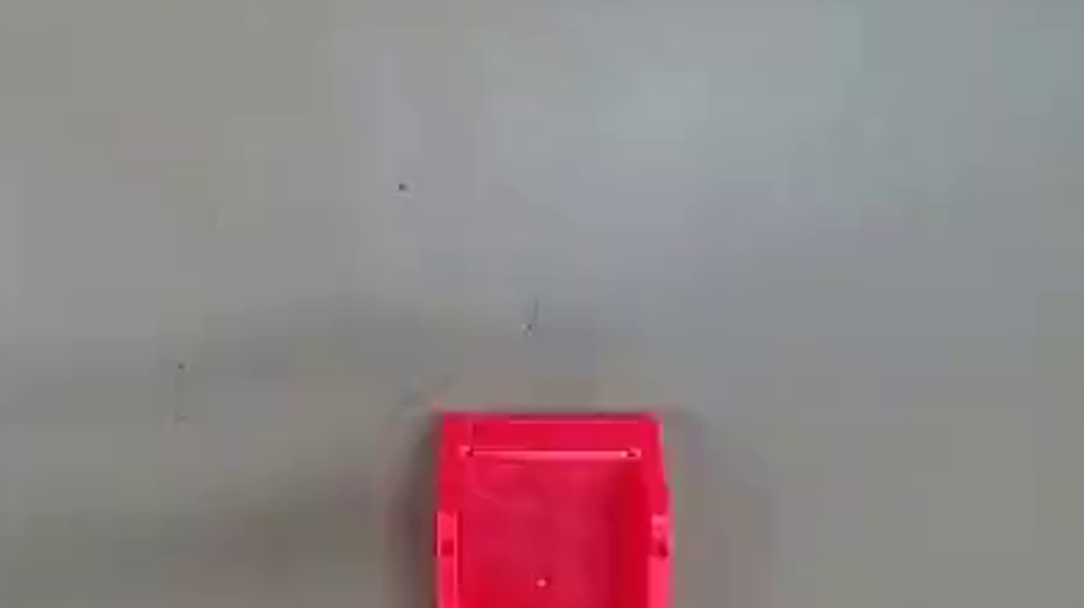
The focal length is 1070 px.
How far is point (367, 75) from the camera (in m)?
0.556
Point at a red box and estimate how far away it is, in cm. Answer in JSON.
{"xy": [548, 601], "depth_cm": 58.0}
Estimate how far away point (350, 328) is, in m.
0.573
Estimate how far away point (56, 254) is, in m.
0.571
